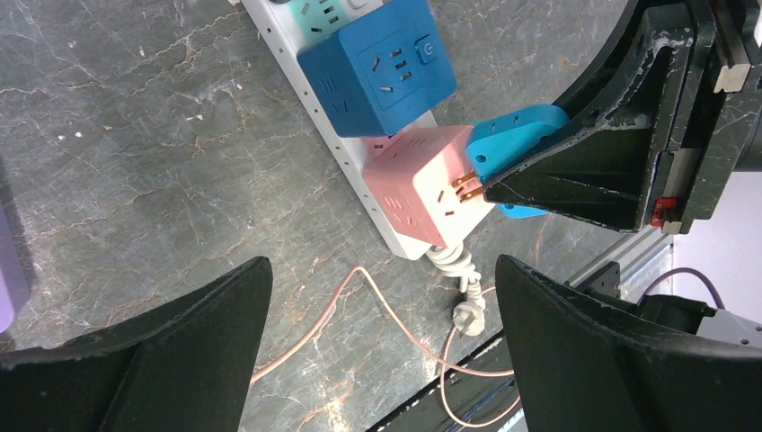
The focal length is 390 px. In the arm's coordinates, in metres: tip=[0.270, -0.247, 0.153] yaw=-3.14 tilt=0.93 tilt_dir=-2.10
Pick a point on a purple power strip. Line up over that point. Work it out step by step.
Purple power strip: at (9, 267)
Going straight down, the gripper lands at: (266, 223)
Error right in the image ~ -0.128 m
Error up in the image ~ -0.009 m
Image right, in the arm's axes = (cos(yaw), sin(yaw)) = (cos(-3.14), sin(-3.14)) = (-1.000, -0.002)
Image up, in the arm's axes = (-sin(yaw), cos(yaw)) = (0.002, -1.000)
Move = error right * image right + error up * image up = -0.128 * (-1.000, -0.002) + (-0.009) * (0.002, -1.000) = (0.128, 0.009) m
Goal = tip + move = (0.270, -0.247) + (0.128, 0.009) = (0.398, -0.238) m
Distance to move = sqrt(0.128**2 + 0.009**2) = 0.128 m
Lined up before the move (within 0.02 m)? 0.128 >= 0.02, so no
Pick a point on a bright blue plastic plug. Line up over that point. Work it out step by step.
Bright blue plastic plug: at (509, 134)
Going straight down, the gripper lands at: (266, 223)
Error right in the image ~ 0.084 m
Error up in the image ~ 0.054 m
Image right, in the arm's axes = (cos(yaw), sin(yaw)) = (cos(-3.14), sin(-3.14)) = (-1.000, -0.002)
Image up, in the arm's axes = (-sin(yaw), cos(yaw)) = (0.002, -1.000)
Move = error right * image right + error up * image up = 0.084 * (-1.000, -0.002) + 0.054 * (0.002, -1.000) = (-0.084, -0.054) m
Goal = tip + move = (0.270, -0.247) + (-0.084, -0.054) = (0.186, -0.301) m
Distance to move = sqrt((-0.084)**2 + (-0.054)**2) = 0.100 m
Lined up before the move (within 0.02 m)? 0.100 >= 0.02, so no
